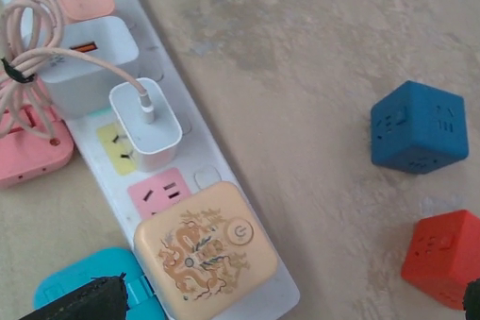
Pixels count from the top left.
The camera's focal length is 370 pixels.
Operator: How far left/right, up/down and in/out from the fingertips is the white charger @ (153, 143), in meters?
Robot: Left: 0.074 metres, up: 0.001 metres, forward: 0.106 metres
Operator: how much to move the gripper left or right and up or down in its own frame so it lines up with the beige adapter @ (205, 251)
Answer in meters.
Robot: Left: 0.042 metres, down: 0.035 metres
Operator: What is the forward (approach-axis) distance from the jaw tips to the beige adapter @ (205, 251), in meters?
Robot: 0.064 metres
